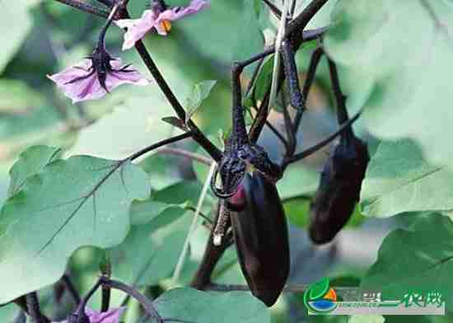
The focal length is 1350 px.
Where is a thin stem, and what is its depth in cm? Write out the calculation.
Pixel: (175, 101)
Edge pixels: (124, 14), (217, 161)
Apparent span = sqrt((217 - 124)**2 + (161 - 14)**2) = 174 px
Actual span ~ 10.6 cm
Depth = focal length * actual span / apparent span = 1350 * 10.6 / 174 = 82.2 cm
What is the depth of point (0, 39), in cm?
122.8
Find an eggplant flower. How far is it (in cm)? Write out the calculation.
Pixel: (95, 77)
Edge pixels: (49, 78), (137, 71)
Apparent span = sqrt((137 - 49)**2 + (78 - 71)**2) = 88 px
Actual span ~ 5.4 cm
Depth = focal length * actual span / apparent span = 1350 * 5.4 / 88 = 82.8 cm
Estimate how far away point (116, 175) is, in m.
0.84
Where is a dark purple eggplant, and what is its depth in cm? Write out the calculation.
Pixel: (260, 237)
Edge pixels: (254, 173), (270, 305)
Apparent span = sqrt((270 - 254)**2 + (305 - 173)**2) = 133 px
Actual span ~ 8.2 cm
Depth = focal length * actual span / apparent span = 1350 * 8.2 / 133 = 83.2 cm
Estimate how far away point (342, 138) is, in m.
1.00
